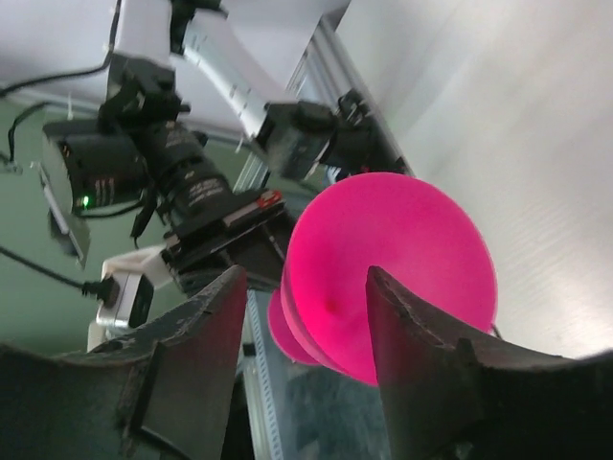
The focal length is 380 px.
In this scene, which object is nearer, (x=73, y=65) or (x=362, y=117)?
(x=362, y=117)

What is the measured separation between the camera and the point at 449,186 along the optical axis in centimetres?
38.7

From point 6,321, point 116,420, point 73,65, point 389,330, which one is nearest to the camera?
point 116,420

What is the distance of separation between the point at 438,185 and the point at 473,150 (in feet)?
0.17

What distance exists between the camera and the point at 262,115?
41.1cm

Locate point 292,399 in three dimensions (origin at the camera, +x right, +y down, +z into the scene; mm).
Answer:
(-28, 281, 620)

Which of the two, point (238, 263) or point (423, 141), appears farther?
point (423, 141)

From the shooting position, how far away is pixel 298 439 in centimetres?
59.2

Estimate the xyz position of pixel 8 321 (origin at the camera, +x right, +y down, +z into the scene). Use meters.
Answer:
(-1.153, 0.350, 1.417)

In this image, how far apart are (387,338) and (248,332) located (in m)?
0.74

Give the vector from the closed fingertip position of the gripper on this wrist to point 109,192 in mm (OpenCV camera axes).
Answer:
(-151, -46, 136)

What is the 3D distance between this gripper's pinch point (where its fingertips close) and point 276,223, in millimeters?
154

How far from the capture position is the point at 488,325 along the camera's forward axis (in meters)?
0.14

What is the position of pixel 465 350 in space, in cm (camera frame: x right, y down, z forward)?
(2.9, 2.3, 7.0)

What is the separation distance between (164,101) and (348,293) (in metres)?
0.27

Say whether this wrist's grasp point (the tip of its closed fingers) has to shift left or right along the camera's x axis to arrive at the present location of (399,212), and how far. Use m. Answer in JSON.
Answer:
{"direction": "right", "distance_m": 0.039}

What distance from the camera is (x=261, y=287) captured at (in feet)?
0.96

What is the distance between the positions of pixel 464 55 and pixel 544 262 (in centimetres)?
22.8

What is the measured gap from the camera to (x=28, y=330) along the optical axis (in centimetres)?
149.9

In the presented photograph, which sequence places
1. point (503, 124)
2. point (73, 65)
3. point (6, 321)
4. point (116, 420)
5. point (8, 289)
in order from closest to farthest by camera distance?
point (116, 420) → point (503, 124) → point (73, 65) → point (8, 289) → point (6, 321)

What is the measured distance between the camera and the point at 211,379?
3.50 inches

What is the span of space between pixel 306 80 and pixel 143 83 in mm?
428

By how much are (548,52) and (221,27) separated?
36.2 centimetres

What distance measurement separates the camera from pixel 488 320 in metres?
0.14

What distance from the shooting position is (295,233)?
141 mm

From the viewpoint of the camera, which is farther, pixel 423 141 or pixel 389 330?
pixel 423 141

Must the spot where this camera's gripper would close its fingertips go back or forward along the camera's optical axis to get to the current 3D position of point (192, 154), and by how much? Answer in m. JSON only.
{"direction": "forward", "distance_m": 0.164}
